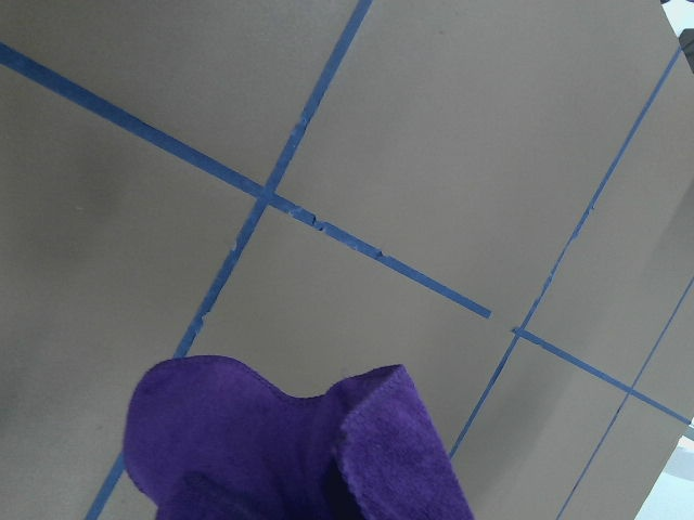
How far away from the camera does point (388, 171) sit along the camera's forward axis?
0.435 metres

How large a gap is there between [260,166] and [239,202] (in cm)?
3.1

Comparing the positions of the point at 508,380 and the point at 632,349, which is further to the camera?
the point at 632,349

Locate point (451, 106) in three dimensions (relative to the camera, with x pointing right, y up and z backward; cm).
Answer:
(9.3, 13.9, -44.9)

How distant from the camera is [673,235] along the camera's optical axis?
2.577 feet

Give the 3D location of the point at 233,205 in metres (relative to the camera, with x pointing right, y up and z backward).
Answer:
(-0.083, 0.042, -0.366)

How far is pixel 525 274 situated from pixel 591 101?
206 millimetres

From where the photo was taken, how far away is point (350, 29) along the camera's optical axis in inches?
14.63

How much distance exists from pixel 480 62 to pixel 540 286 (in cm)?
29.6

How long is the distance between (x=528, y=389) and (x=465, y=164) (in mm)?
365

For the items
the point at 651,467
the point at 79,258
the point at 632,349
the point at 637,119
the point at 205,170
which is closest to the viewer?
the point at 79,258

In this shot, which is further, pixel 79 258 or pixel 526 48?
pixel 526 48

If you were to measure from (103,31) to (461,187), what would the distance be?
327mm

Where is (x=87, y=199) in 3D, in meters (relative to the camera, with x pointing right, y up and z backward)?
(-0.161, 0.039, -0.312)

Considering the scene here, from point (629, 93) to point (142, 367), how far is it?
0.601 metres

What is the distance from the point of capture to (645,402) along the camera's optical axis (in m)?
0.956

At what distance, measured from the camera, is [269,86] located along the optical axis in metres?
0.352

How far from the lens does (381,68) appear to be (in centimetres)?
39.7

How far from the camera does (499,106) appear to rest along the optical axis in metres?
0.482

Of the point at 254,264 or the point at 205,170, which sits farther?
the point at 254,264

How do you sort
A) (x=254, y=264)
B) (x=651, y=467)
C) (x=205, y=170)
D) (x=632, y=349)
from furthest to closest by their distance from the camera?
(x=651, y=467), (x=632, y=349), (x=254, y=264), (x=205, y=170)

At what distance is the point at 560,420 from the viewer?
775 mm

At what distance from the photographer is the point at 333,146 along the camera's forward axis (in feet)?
1.299
